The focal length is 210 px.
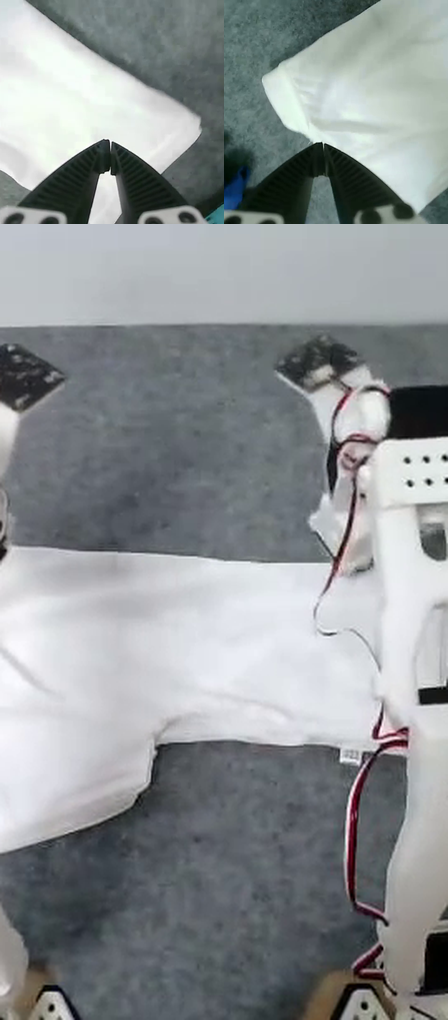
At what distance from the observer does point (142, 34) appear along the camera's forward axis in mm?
165

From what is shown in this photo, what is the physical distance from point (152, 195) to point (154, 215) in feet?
0.04

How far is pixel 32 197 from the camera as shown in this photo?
8.5cm

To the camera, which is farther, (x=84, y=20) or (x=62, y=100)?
(x=62, y=100)

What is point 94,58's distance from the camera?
0.564 feet

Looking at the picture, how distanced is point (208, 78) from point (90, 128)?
111 millimetres

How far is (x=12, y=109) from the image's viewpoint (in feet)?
0.61

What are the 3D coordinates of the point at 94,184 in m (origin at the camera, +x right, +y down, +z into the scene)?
(-0.009, 0.038, 0.109)

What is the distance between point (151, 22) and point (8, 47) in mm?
113

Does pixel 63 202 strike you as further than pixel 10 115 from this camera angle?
No

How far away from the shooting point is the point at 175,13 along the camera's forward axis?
0.525 feet

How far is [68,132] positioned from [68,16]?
9.6 centimetres

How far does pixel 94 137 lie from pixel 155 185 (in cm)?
10.9

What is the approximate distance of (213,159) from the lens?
0.20m

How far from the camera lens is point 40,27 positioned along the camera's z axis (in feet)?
0.54

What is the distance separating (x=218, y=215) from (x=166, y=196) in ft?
0.46

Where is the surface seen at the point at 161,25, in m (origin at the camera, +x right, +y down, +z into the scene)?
(0.039, -0.068, 0.163)

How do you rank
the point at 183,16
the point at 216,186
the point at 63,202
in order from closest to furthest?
the point at 63,202
the point at 183,16
the point at 216,186

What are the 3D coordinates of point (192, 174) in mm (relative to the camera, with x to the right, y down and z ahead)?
(79, 62, 205)

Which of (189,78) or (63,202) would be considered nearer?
(63,202)

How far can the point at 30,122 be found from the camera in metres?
0.19

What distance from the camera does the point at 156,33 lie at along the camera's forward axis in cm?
16.5

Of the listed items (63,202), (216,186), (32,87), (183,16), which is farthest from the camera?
(216,186)
